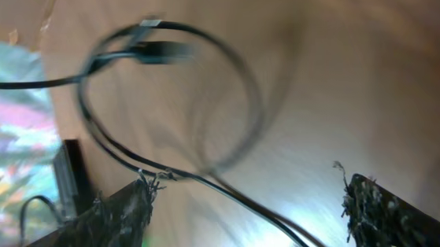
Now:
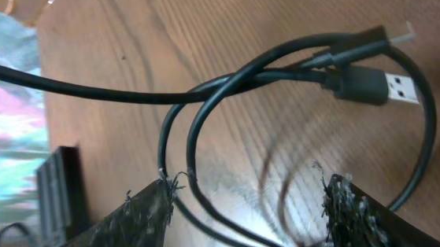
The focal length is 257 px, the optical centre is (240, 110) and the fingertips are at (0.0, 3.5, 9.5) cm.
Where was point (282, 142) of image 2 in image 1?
[200, 99]
